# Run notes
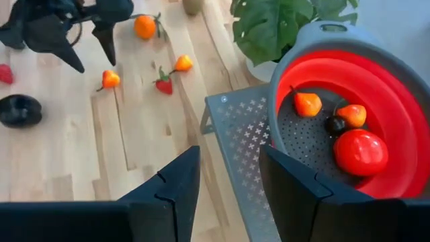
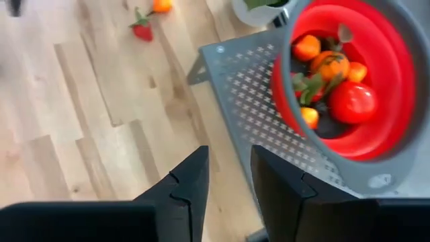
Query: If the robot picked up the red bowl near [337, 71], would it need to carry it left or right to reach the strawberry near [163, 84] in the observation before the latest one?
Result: Left.
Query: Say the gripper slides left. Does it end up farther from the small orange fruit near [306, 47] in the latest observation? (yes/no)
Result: Yes.
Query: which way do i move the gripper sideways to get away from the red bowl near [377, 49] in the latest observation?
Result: Left.
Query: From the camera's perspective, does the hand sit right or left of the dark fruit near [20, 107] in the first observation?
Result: Right.
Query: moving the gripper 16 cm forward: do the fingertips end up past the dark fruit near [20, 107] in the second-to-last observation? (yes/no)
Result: No.
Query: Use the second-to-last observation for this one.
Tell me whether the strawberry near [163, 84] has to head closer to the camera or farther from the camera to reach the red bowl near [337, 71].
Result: Closer.
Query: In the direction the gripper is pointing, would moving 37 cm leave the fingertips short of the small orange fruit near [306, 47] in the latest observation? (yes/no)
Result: No.
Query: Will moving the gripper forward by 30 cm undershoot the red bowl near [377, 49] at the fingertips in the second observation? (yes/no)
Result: No.
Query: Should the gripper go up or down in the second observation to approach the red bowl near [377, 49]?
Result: Up.
